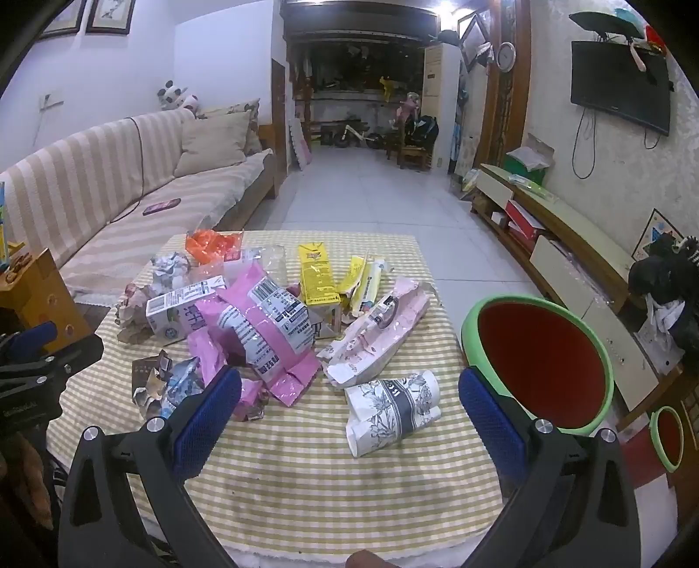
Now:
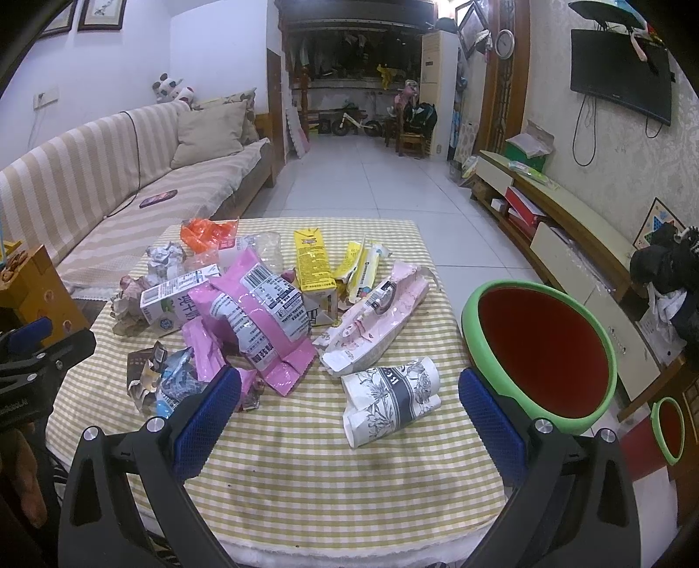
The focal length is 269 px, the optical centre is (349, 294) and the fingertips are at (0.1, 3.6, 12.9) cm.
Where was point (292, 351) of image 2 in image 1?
[296, 363]
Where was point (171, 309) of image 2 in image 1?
[176, 319]
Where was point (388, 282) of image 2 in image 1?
[390, 297]
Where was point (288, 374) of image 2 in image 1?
[292, 385]
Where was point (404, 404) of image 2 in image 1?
[405, 415]
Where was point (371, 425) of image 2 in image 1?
[374, 435]
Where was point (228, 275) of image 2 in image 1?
[235, 288]
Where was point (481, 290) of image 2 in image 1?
[481, 304]
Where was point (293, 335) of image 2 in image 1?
[298, 348]
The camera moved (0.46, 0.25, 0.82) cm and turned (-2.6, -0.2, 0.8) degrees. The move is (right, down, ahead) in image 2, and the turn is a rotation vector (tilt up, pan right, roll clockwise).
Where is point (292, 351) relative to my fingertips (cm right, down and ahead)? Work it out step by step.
Match in image 1: (296, 363)
Lens distortion: small
Without the rotation = (296, 363) rotated by (2.6, 0.2, -0.8) degrees = (298, 351)
Shift in x = 298 - 292 = 6 px, too small to triangulate
Depth: about 24.3 cm
Right of the camera: about -5.4 cm
Down from the camera: about 5.4 cm
From the fingertips = (right, down, depth) - fingertips = (-5.4, 5.4, 24.3) - (0.1, 3.6, 12.9) = (-5.5, 1.8, 11.4) cm
Between the fingers? no
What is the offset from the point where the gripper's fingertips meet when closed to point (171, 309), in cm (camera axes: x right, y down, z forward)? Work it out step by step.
Match in image 1: (176, 319)
Lens distortion: too large to triangulate
Depth: about 26.9 cm
Right of the camera: about -21.3 cm
Down from the camera: about 1.8 cm
From the fingertips = (right, down, depth) - fingertips = (-21.3, 1.8, 26.9) - (0.1, 3.6, 12.9) = (-21.4, -1.8, 14.0) cm
Between the fingers? no
